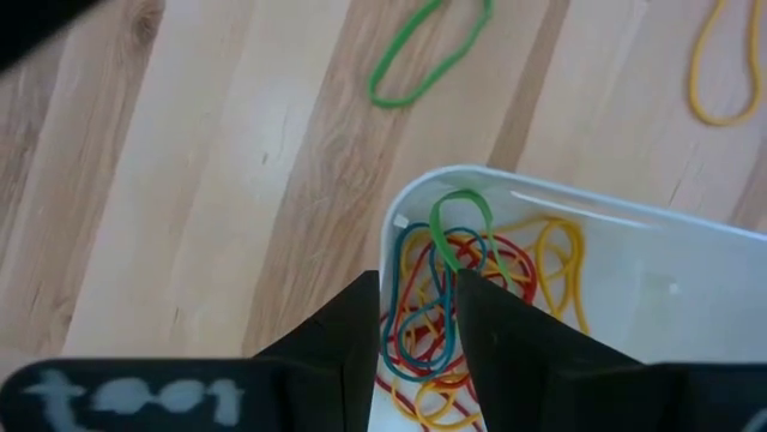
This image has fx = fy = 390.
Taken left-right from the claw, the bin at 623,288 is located 10.8 cm right.
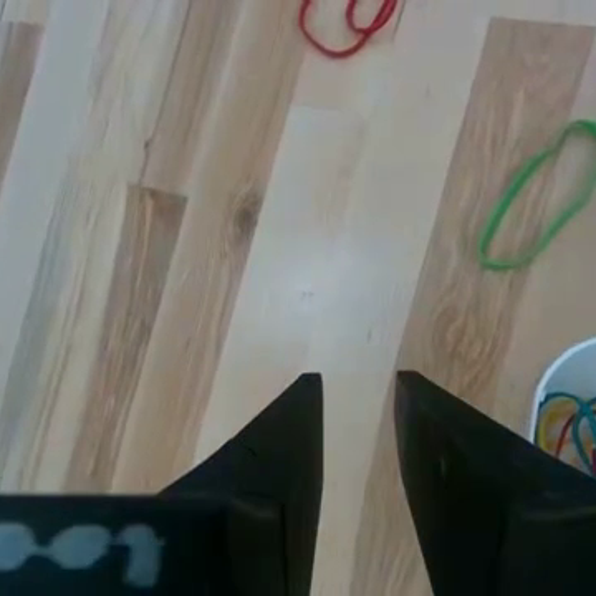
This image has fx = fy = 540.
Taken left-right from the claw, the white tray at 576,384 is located 10.1 cm right.
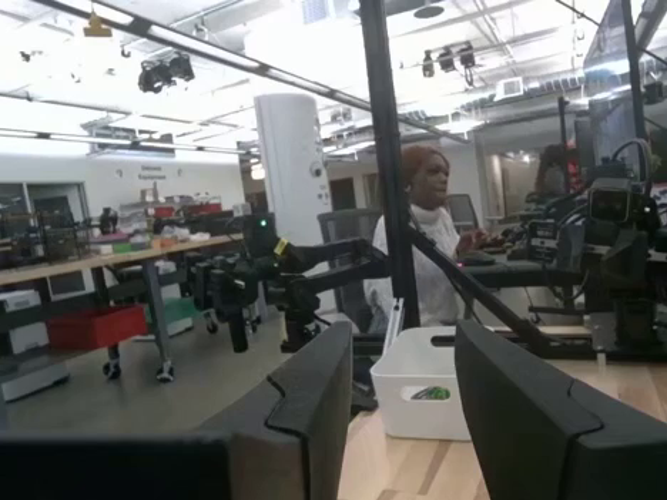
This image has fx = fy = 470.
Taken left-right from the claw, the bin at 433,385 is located 7.2 cm right.
